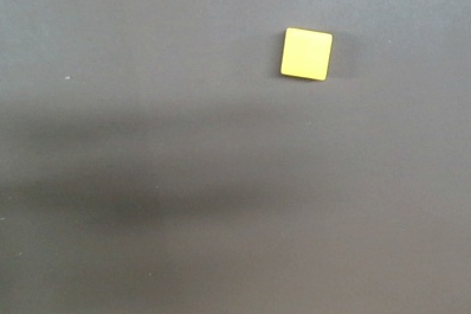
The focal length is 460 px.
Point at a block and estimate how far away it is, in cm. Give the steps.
Location: (307, 55)
Endpoints: (281, 51), (330, 57)
Size in pixels = √((330 - 281)² + (57 - 51)²) = 49 px
Real size ≈ 5.5 cm
Depth = focal length × real size / size in pixels = 460 × 5.5 / 49 = 51.6 cm
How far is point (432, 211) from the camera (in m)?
0.59
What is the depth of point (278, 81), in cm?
55.1
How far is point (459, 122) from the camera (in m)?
0.56
